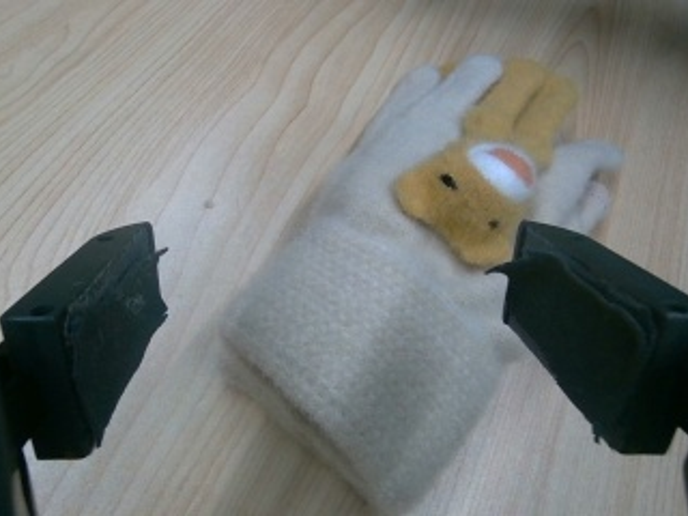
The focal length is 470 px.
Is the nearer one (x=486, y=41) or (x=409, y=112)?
(x=409, y=112)

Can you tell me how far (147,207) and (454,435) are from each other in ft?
0.450

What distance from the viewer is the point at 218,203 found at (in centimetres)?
18.6

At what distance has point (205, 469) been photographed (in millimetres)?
139

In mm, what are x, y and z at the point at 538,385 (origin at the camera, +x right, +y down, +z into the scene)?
(69, 46, 172)

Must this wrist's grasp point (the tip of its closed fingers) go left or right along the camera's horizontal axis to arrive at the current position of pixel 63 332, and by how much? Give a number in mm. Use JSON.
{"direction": "left", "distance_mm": 40}

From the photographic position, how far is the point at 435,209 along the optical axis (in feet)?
0.465

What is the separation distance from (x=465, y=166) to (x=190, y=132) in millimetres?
124

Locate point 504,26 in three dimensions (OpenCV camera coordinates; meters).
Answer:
(0.092, -0.134, 0.278)

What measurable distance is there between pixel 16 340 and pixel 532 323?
92mm

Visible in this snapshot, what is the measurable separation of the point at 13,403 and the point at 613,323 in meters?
0.091

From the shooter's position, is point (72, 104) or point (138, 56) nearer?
point (72, 104)

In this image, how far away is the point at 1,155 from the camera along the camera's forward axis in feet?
0.589

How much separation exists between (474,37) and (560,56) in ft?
0.162

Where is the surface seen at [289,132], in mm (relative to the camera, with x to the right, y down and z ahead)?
(-25, -57, 211)

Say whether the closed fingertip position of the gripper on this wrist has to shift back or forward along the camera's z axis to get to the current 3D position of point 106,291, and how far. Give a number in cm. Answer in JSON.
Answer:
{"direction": "back", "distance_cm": 3.6}

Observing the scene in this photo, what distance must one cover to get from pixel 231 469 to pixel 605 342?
0.363 ft

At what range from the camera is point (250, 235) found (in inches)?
7.13

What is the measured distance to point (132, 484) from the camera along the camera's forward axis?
133 millimetres

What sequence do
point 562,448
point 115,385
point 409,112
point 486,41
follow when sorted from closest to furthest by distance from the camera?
point 115,385 < point 562,448 < point 409,112 < point 486,41

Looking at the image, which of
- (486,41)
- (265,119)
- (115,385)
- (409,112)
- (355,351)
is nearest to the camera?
(115,385)

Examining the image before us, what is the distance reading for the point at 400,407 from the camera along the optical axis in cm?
12.2

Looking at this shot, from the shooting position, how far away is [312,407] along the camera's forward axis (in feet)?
0.392

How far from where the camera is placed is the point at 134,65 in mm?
216

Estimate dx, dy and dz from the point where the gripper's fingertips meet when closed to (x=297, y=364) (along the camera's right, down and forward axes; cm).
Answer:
(-1.2, 2.6, 0.9)

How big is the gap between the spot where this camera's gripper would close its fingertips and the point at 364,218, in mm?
34
